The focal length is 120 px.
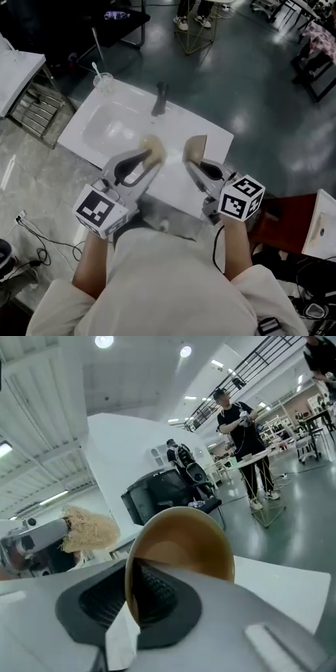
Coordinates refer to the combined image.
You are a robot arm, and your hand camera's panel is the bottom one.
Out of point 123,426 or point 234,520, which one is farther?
point 123,426

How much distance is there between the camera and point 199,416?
573.7 centimetres

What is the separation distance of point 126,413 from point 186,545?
7.307 meters

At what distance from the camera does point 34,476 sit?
1.890m

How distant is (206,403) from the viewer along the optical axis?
16.502 ft

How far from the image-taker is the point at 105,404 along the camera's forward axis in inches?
156.11

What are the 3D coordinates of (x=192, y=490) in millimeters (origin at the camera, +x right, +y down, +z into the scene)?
(338, -192, 1674)

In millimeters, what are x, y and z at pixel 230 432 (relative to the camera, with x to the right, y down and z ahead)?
(886, -920, 1444)

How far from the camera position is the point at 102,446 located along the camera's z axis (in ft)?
8.060

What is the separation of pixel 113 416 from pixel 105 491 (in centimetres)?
268.4

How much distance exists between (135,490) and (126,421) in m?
2.671

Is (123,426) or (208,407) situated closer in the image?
(123,426)

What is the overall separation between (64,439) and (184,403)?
25.261 ft

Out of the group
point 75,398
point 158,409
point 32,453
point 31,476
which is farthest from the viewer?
point 158,409

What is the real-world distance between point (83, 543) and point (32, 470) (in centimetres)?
348.5

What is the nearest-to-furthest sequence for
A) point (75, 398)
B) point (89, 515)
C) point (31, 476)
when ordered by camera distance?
point (89, 515)
point (75, 398)
point (31, 476)

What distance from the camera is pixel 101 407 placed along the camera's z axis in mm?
3988

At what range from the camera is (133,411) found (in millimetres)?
5370

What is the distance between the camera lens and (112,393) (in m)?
3.704

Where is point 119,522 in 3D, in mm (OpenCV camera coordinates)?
(-837, 326, 1930)

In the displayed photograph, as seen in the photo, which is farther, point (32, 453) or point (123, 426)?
point (123, 426)

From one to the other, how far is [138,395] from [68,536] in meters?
7.352

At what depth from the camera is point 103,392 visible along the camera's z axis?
334.4cm
